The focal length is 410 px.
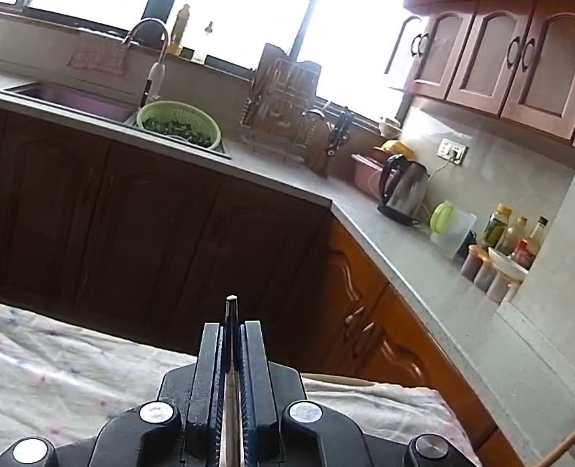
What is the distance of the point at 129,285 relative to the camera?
130.6 cm

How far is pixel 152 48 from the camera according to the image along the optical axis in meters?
1.497

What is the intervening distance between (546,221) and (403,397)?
0.878 m

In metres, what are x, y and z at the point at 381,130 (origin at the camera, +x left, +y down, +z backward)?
(-0.474, -0.501, -1.964)

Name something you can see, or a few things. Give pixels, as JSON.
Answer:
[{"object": "silver utensil", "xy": [230, 432]}]

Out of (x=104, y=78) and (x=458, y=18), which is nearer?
(x=458, y=18)

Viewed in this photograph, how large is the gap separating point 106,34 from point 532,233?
1829 mm

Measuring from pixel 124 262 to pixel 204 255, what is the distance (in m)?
0.268

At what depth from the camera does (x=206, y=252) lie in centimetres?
131.0

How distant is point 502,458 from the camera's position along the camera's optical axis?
50.3cm

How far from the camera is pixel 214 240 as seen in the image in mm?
1297

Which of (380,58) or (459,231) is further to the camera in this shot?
(380,58)

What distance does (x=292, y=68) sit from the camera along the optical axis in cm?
154.3

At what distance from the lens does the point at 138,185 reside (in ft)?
3.839

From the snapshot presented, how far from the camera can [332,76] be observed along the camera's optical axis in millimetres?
1919

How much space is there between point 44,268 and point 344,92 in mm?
1570

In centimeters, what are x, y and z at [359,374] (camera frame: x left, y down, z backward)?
(-17.9, 33.4, -93.9)

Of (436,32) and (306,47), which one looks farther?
(306,47)
